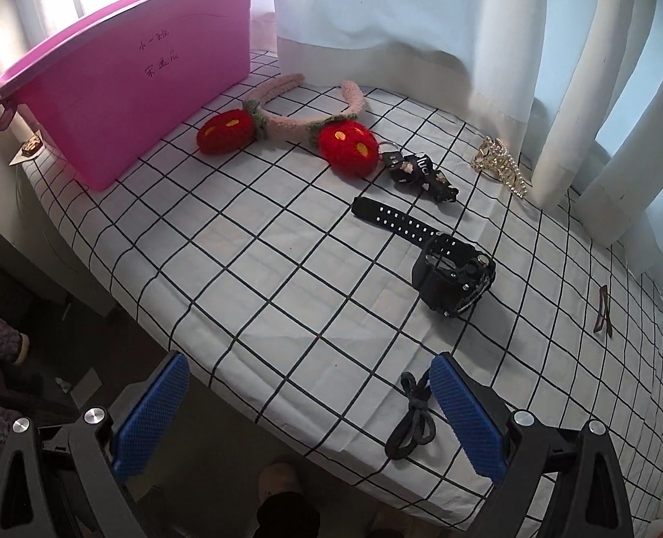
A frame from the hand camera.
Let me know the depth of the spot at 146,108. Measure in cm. 25.4
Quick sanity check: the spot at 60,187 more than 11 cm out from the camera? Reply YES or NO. YES.
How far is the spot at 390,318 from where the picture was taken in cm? 22.7
